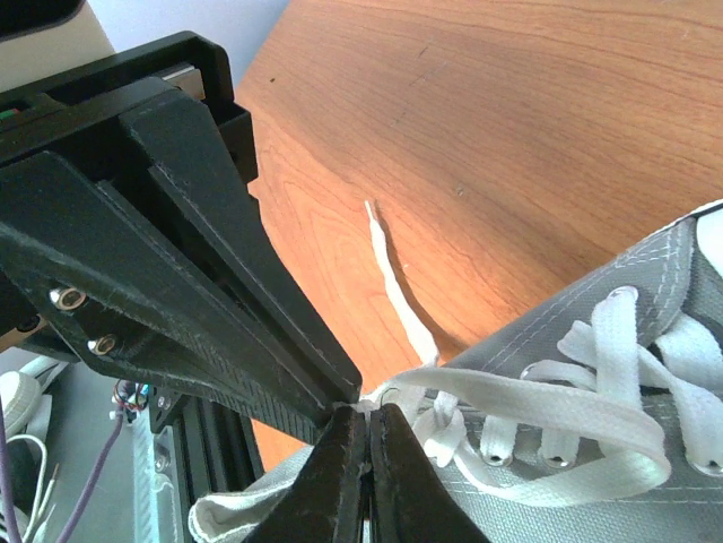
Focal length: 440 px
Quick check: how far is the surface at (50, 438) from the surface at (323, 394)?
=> 741 millimeters
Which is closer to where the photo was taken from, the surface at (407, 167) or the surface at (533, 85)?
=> The surface at (533, 85)
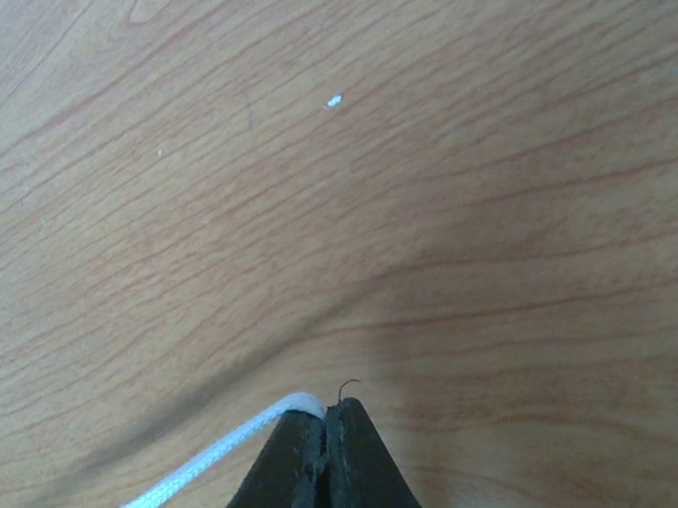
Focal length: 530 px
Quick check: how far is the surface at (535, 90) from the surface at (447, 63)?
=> 19 millimeters
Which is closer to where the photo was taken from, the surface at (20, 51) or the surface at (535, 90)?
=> The surface at (535, 90)
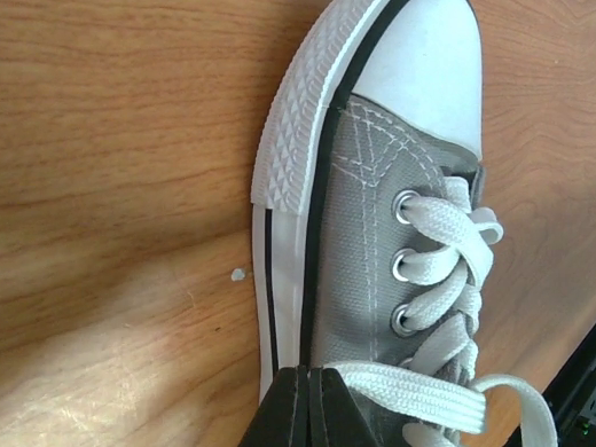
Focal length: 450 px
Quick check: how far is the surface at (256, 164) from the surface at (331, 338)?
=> 55 millimeters
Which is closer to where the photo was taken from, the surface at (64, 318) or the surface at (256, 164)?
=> The surface at (64, 318)
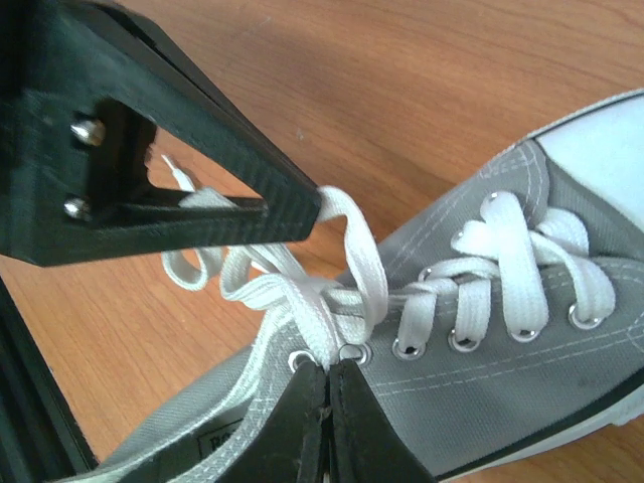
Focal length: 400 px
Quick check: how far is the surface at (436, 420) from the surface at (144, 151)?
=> 122 millimeters
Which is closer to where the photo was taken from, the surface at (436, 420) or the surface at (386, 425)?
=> The surface at (386, 425)
